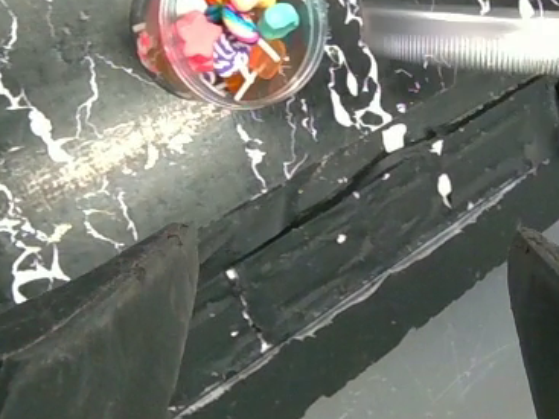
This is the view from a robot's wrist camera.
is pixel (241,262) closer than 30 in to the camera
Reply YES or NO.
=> YES
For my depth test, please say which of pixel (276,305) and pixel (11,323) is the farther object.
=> Depth comparison of pixel (276,305) and pixel (11,323): the farther is pixel (276,305).
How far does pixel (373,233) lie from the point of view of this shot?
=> The range from the camera to pixel (373,233) is 17.6 in.
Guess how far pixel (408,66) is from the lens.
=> The z-distance from the camera to pixel (408,66) is 17.0 in.
